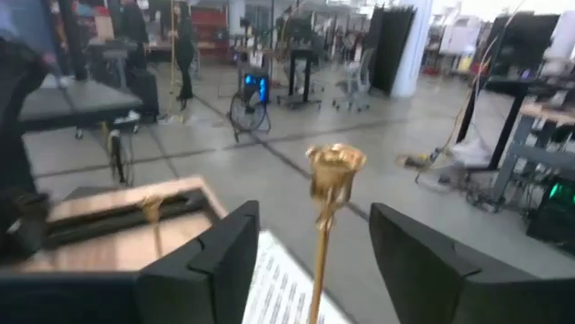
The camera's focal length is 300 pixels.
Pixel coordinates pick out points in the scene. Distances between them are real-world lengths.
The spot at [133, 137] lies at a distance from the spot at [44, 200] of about 10.2 feet.
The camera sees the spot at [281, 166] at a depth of 9.2 feet.
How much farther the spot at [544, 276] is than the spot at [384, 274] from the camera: 5.4 feet.
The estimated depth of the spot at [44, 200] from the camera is 1.2 feet.
